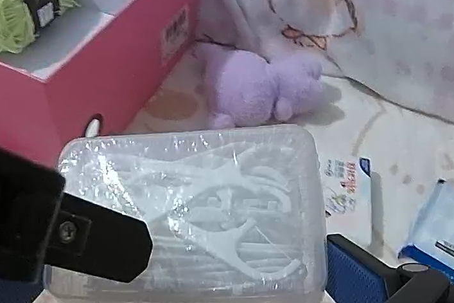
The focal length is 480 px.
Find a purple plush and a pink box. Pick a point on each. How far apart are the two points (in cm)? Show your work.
Purple plush: at (250, 90), depth: about 37.9 cm
Pink box: at (104, 58), depth: about 32.5 cm
Offset across the image: about 10.9 cm
Depth offset = 37.9 - 32.5 = 5.4 cm
Straight-line distance = sqrt(offset across the image^2 + depth offset^2) = sqrt(10.9^2 + 5.4^2) = 12.2 cm
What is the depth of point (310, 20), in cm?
41.9
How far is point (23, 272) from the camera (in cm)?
7.1
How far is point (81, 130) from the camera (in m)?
0.335
